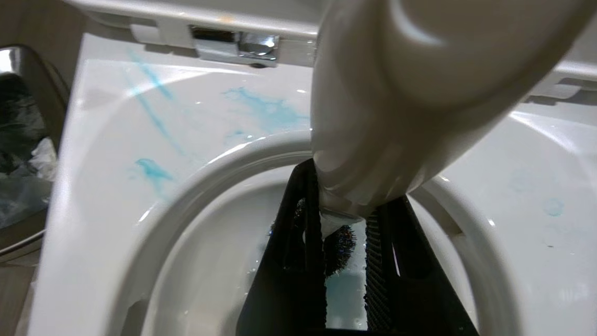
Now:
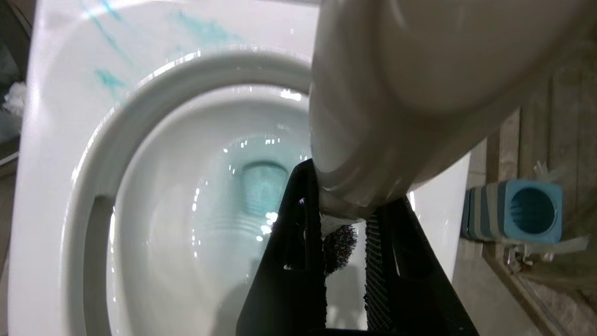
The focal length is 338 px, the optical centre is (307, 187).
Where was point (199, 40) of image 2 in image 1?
[263, 122]
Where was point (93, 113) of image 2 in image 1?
[133, 212]
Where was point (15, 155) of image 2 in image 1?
[37, 234]
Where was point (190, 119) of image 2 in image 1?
[239, 202]
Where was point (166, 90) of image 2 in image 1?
[219, 178]
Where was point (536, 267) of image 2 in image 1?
out of view
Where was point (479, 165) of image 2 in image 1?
hidden
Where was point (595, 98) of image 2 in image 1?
out of view
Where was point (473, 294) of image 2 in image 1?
out of view
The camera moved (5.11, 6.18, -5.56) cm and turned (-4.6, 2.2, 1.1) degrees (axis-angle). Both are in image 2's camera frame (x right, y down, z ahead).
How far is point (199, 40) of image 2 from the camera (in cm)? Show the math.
In image 1: (263, 122)
Lens distortion: small
Corrected for the turn = (263, 122) rotated by (4.6, -2.2, -1.1) degrees = (247, 94)
Disparity in y = 94 − 40 = 54 px
Pixels from centre = 94 − 187 = -93 px
Depth = (focal length × move down − pixels from centre × move ahead) ÷ disparity = (338 × 6.18 − (-93) × (-5.56)) ÷ 54 = (2088.84 − 517.08) ÷ 54 = 1571.76 ÷ 54 = 29.1 cm
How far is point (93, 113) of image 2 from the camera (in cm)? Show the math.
In image 1: (133, 212)
Lens distortion: small
Corrected for the turn = (133, 212) rotated by (4.6, -2.2, -1.1) degrees = (117, 189)
Disparity in y = 189 − 113 = 76 px
Pixels from centre = 189 − 187 = 2 px
Depth = (focal length × move down − pixels from centre × move ahead) ÷ disparity = (338 × 6.18 − 2 × (-5.56)) ÷ 76 = (2088.84 − (-11.12)) ÷ 76 = 2099.96 ÷ 76 = 27.6 cm
